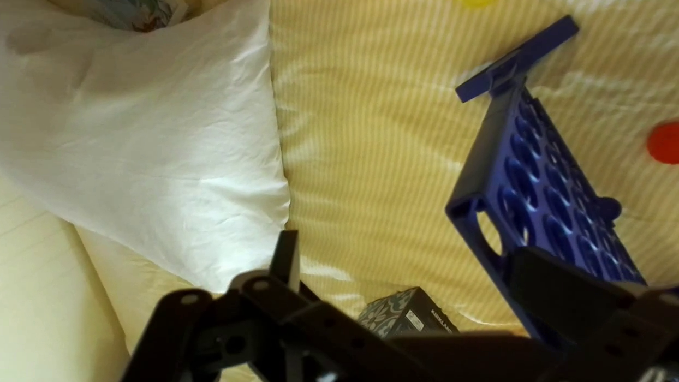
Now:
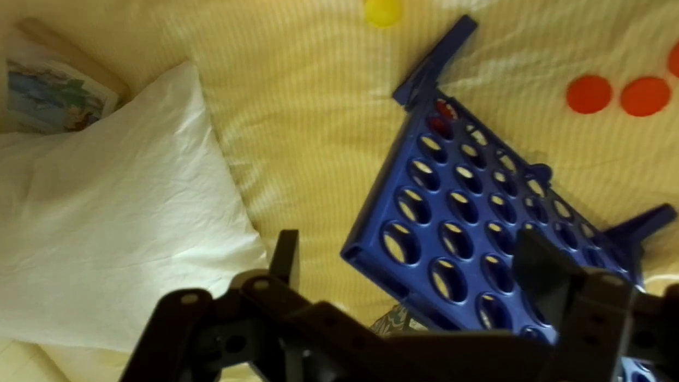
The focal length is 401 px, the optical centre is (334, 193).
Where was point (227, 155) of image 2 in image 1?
[277, 97]
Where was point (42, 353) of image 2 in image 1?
[72, 228]
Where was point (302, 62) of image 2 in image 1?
[376, 22]
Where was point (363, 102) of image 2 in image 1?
[427, 81]
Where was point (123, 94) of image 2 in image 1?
[193, 7]
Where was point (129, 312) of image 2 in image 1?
[148, 219]
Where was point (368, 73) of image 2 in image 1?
[441, 52]
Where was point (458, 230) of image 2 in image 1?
moved
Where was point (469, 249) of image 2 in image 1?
moved
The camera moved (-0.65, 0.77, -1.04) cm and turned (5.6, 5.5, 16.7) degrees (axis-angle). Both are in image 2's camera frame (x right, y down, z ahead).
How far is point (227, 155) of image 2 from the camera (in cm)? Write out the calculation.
Match in image 1: (277, 97)
Lens distortion: small
Corrected for the turn = (277, 97) rotated by (-5.6, -5.5, -16.7) degrees = (219, 161)
Parallax in x = 219 - 227 = -8 px, too small to triangulate
Estimated depth ≈ 49.0 cm
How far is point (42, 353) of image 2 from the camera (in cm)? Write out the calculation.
Match in image 1: (72, 228)
Lens distortion: small
Corrected for the turn = (72, 228) rotated by (-5.6, -5.5, -16.7) degrees = (36, 359)
Parallax in x = 36 - 42 = -6 px, too small to triangulate
Estimated depth ≈ 110.1 cm
